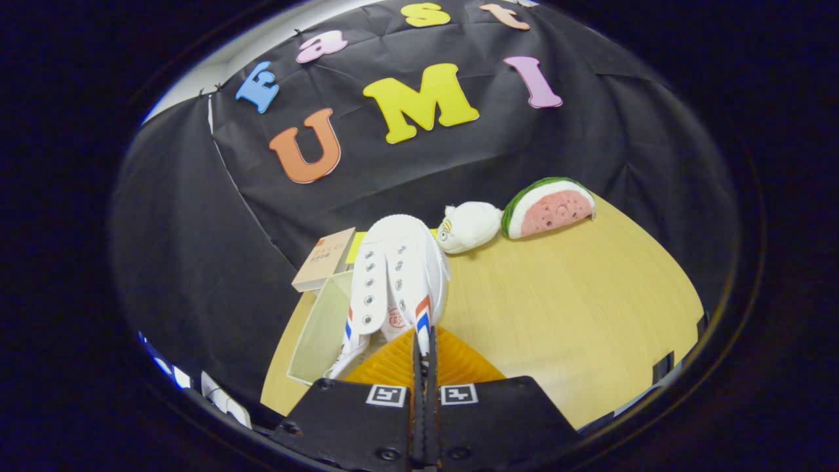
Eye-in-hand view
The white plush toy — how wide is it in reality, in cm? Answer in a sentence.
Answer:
The real width of the white plush toy is roughly 17.1 cm.
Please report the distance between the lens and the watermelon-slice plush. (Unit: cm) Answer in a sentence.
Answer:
The camera sees the watermelon-slice plush at a depth of 47.3 cm.
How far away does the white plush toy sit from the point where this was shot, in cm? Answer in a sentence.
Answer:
From the lens, the white plush toy is about 54.9 cm away.
